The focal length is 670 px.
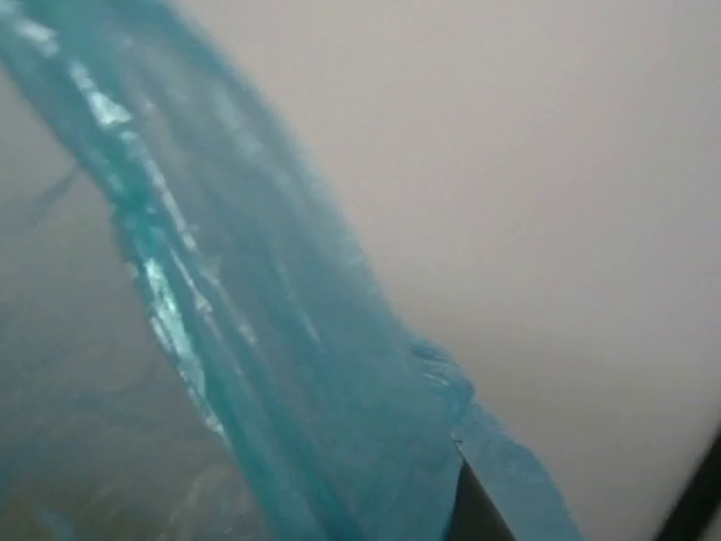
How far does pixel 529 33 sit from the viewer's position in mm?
586

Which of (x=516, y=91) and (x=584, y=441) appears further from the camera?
(x=584, y=441)

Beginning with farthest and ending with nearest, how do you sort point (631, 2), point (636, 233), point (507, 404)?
point (507, 404) > point (636, 233) > point (631, 2)

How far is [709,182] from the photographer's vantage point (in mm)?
601

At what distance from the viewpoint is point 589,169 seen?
62.2 centimetres

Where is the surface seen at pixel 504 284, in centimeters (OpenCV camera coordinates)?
(14.9, 1.4, 68.0)

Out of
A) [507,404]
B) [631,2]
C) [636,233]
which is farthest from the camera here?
[507,404]

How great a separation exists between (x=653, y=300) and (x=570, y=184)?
0.478 ft

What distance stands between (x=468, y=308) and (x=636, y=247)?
18.0 centimetres

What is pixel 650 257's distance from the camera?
637 millimetres

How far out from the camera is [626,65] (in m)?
0.58

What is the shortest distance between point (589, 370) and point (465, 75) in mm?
329

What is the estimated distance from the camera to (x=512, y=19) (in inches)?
23.01

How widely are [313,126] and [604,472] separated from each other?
484mm

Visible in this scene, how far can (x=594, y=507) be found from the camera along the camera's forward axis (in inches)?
28.99

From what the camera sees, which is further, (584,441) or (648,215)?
(584,441)

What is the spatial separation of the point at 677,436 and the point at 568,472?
0.12 meters

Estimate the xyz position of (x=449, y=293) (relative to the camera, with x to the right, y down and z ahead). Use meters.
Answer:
(0.095, 0.023, 0.696)

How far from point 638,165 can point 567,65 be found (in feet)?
0.39

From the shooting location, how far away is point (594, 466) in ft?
2.37

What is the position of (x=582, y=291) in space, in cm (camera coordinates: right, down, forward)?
(22.6, 2.1, 66.3)

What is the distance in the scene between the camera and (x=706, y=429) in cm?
67.8
